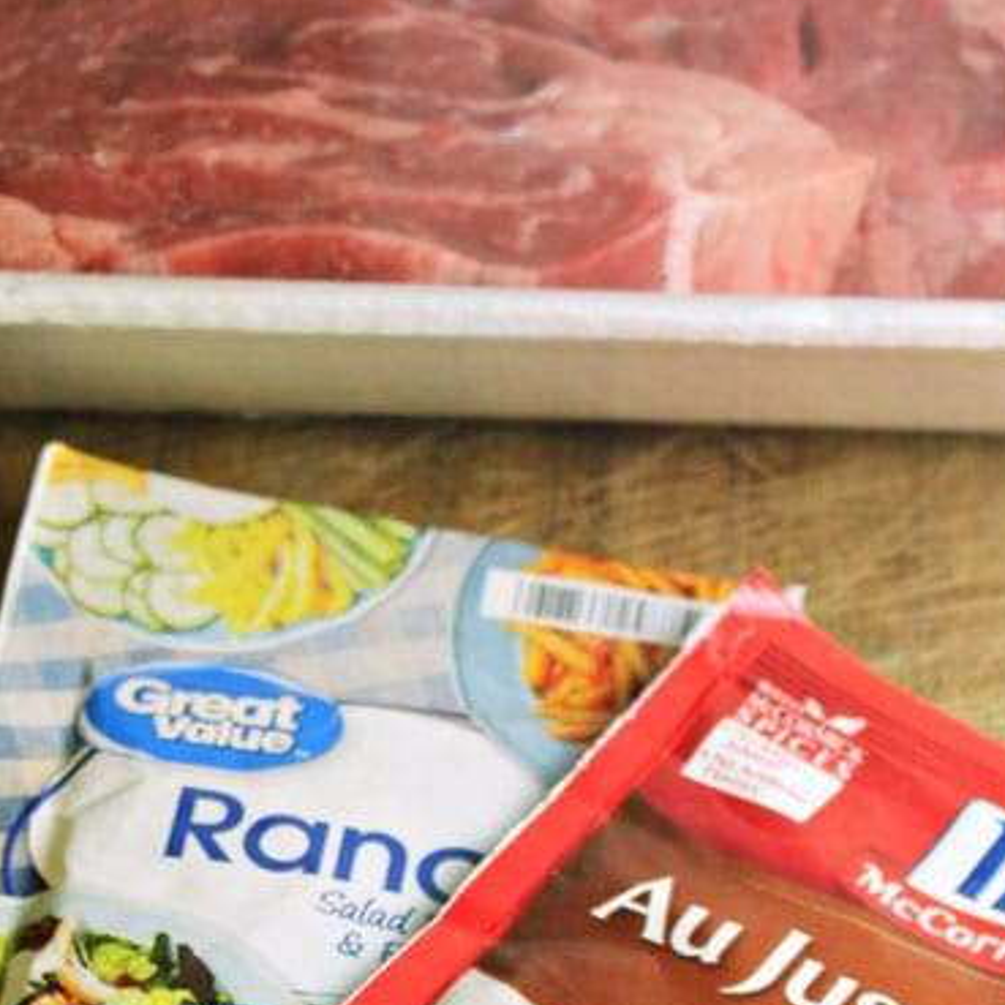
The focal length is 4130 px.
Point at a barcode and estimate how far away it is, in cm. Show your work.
Pixel: (592, 605)
Edges: (483, 592), (706, 619)
Apparent size = sqrt((706 - 483)^2 + (619 - 592)^2) = 225 px
Actual size ≈ 3.3 cm
Distance from the camera = focal length * actual size / apparent size = 4130 * 3.3 / 225 = 60.6 cm
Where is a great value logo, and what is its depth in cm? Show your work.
Pixel: (211, 717)
Edges: (85, 706), (341, 728)
Apparent size = sqrt((341 - 85)^2 + (728 - 706)^2) = 257 px
Actual size ≈ 3.7 cm
Distance from the camera = focal length * actual size / apparent size = 4130 * 3.7 / 257 = 59.5 cm
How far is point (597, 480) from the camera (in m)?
0.648
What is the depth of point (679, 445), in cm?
65.5
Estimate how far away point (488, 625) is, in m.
0.609
